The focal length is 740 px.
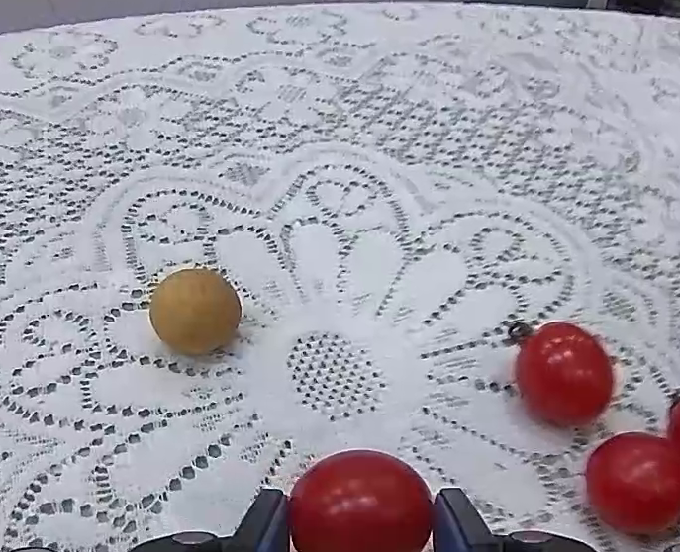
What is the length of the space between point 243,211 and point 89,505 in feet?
0.445

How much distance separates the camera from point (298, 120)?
34.2 centimetres

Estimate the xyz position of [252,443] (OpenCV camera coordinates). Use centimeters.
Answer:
(-2.5, 4.7, 20.5)

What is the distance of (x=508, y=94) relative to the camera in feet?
1.264

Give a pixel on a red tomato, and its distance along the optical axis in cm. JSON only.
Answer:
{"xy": [361, 513], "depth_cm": 14.1}

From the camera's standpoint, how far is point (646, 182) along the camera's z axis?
1.093 ft

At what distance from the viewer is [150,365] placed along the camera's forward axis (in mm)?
224

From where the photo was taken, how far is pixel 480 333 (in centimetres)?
24.6

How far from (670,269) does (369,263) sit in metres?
0.126

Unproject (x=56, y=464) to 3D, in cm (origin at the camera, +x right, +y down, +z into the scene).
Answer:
(-8.0, 5.2, 19.3)

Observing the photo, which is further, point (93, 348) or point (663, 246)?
point (663, 246)

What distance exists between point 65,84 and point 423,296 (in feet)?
0.739

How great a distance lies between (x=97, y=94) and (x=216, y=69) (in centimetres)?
6.4

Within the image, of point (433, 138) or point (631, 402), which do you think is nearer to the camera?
point (631, 402)

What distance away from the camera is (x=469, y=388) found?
228 millimetres

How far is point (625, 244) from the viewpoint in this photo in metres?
0.294

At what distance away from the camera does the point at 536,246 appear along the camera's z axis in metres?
0.286

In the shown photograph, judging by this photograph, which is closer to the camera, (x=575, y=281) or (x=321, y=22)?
(x=575, y=281)
